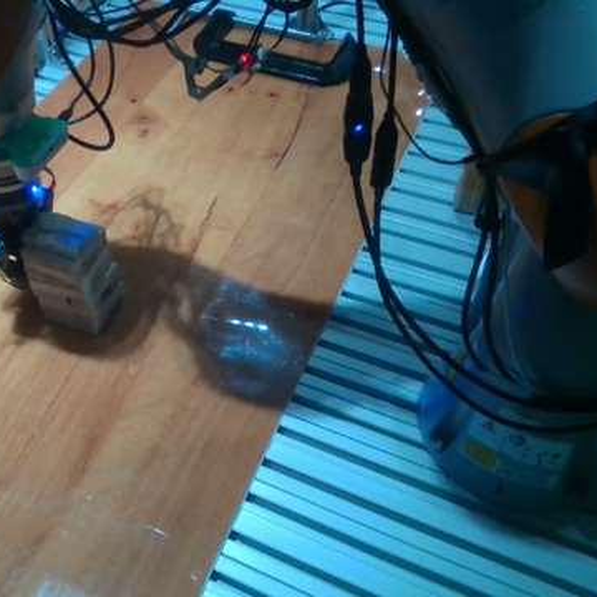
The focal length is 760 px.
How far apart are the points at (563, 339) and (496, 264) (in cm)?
9.3
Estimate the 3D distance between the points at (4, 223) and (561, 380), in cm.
59.8
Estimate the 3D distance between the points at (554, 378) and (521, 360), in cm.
3.0
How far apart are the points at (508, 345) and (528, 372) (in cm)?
2.8
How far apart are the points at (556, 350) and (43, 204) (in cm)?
60.3
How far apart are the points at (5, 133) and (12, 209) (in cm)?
10.7
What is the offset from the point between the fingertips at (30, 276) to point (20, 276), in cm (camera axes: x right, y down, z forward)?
-0.5, 0.1, -3.5
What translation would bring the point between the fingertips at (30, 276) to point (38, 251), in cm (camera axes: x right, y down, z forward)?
1.4, -3.1, -1.7
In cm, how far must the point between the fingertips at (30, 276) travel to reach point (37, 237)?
6.3
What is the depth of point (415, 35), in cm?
52.7
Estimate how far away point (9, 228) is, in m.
0.892
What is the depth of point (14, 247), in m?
0.933
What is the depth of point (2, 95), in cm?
74.2
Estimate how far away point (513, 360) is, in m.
0.677
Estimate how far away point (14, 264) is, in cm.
93.7
